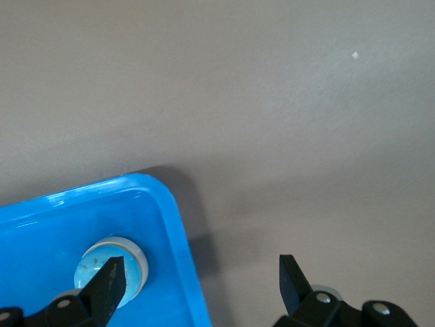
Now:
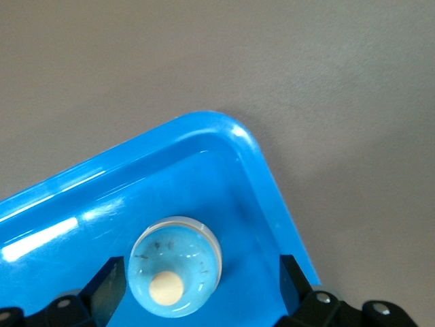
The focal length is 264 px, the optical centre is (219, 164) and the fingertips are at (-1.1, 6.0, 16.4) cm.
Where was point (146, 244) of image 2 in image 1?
[89, 258]
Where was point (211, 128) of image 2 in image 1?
[144, 187]
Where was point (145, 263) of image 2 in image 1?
[85, 273]
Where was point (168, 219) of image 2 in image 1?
[110, 239]
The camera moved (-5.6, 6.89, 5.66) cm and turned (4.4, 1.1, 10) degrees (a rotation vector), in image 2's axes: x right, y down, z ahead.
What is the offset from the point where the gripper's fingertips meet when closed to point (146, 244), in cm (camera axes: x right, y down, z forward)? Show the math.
Same point in image 1: (89, 258)
Lens distortion: small
With the camera's turn undone = (89, 258) rotated by (-4.4, -1.1, -10) degrees = (99, 305)
Disparity in y = 305 - 244 = 61 px
Pixels from centre = 305 - 164 = 141 px
Depth = (focal length * move down - pixels from centre * move ahead) / disparity = (264 * 6.89 - 141 * 5.66) / 61 = (1818.96 - 798.06) / 61 = 1020.9 / 61 = 16.7 cm
Right of the camera = (x - centre x) * depth / focal length = (146 - 219) * 16.7 / 264 = -4.6 cm
Down from the camera = (y - centre y) * depth / focal length = (244 - 164) * 16.7 / 264 = 5.1 cm
From the fingertips = (right, down, depth) - fingertips = (-4.6, 5.1, 16.7) - (-1.1, 6.0, 16.4) = (-3.5, -0.9, 0.3) cm
Between the fingers? maybe
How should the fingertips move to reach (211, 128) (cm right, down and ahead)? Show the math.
Same point in image 1: (144, 187)
Lens distortion: small
With the camera's turn undone = (144, 187) rotated by (-4.4, -1.1, -10) degrees = (145, 221)
Disparity in y = 221 - 128 = 93 px
Pixels from centre = 221 - 164 = 57 px
Depth = (focal length * move down - pixels from centre * move ahead) / disparity = (264 * 6.89 - 57 * 5.66) / 93 = (1818.96 - 322.62) / 93 = 1496.34 / 93 = 16.1 cm
Right of the camera = (x - centre x) * depth / focal length = (211 - 219) * 16.1 / 264 = -0.5 cm
Down from the camera = (y - centre y) * depth / focal length = (128 - 164) * 16.1 / 264 = -2.2 cm
From the fingertips = (right, down, depth) - fingertips = (-0.5, -2.2, 16.1) - (-1.1, 6.0, 16.4) = (0.6, -8.2, -0.3) cm
Between the fingers? no
